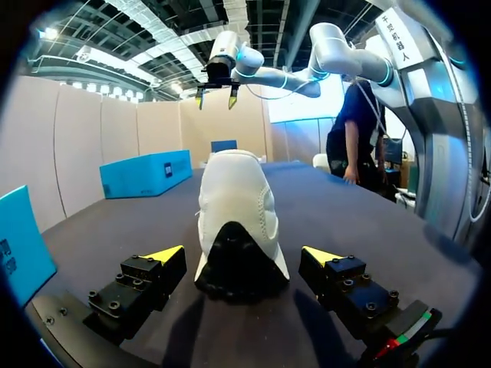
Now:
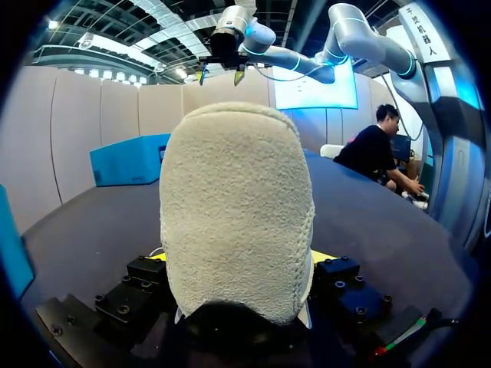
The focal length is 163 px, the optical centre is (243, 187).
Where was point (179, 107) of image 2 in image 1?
[177, 124]
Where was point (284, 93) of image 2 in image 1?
[277, 108]
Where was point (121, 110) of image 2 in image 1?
[121, 127]
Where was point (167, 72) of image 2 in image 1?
[163, 87]
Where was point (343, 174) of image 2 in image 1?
[330, 181]
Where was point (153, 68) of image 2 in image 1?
[149, 83]
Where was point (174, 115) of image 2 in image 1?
[172, 131]
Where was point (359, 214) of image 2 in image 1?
[335, 211]
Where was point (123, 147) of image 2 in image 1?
[133, 163]
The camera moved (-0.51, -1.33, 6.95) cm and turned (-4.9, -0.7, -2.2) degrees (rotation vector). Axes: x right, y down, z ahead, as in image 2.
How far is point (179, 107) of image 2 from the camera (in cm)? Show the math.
Match in image 1: (177, 124)
Lens distortion: too large to triangulate
Depth by eye: about 244.4 cm
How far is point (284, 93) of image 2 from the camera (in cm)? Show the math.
Match in image 1: (277, 108)
Lens distortion: too large to triangulate
Depth by eye: about 176.6 cm
